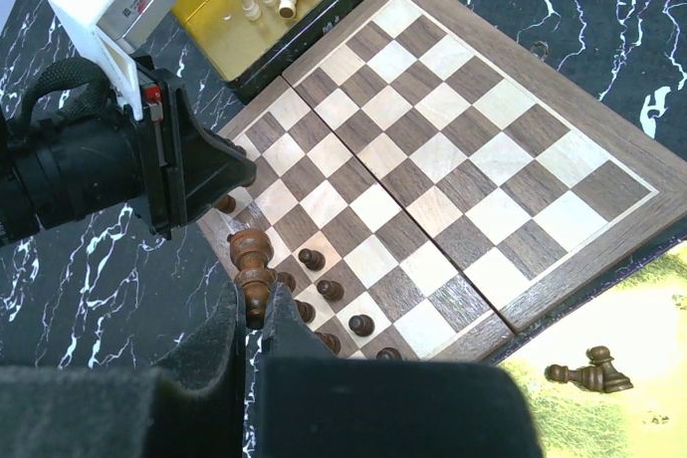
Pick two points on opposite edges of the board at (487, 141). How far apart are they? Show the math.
Real size: about 14.2 cm
Opposite edges: (409, 213), (560, 76)
Size in pixels = sqrt((560 - 409)^2 + (213 - 76)^2) = 204 px
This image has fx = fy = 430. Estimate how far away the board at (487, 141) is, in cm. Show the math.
Distance from the camera = focal length * real size / size in pixels = 430 * 14.2 / 204 = 29.9 cm
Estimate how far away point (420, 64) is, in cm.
34.5
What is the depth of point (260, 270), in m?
0.15
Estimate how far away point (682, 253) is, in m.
0.26
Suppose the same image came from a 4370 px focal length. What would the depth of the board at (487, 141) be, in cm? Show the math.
Distance from the camera = focal length * real size / size in pixels = 4370 * 14.2 / 204 = 304.2 cm
